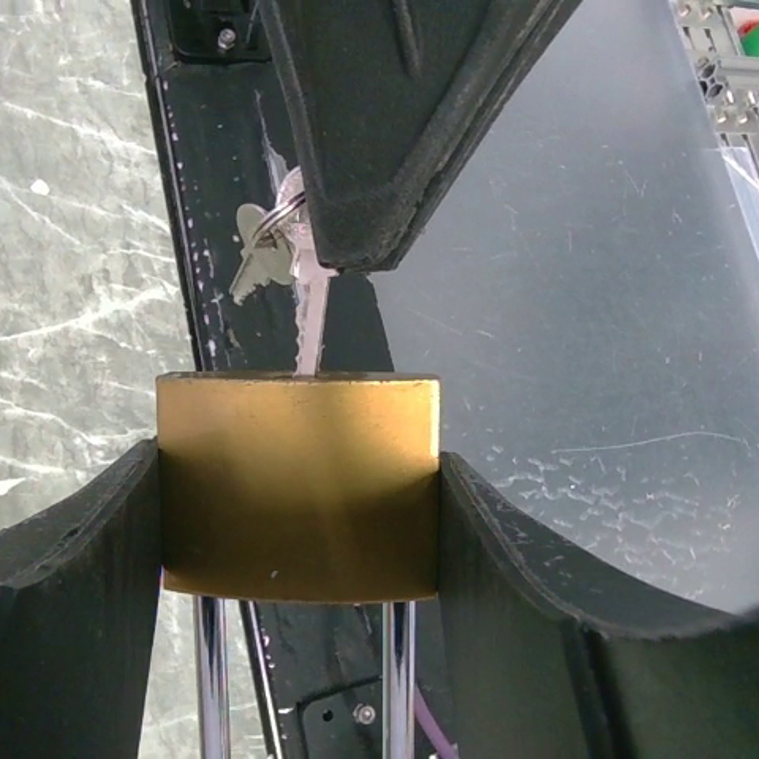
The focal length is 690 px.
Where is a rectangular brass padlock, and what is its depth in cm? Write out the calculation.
Position in the image: (298, 454)
Edges: (295, 602), (298, 377)
Span in pixels = √((298 - 295)² + (602 - 377)²) = 225 px
True span ≈ 4.4 cm
Distance from the camera = focal length · true span / span in pixels = 690 · 4.4 / 225 = 13.5 cm
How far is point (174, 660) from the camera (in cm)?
36.9
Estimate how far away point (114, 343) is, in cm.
40.0
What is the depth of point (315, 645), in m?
0.394
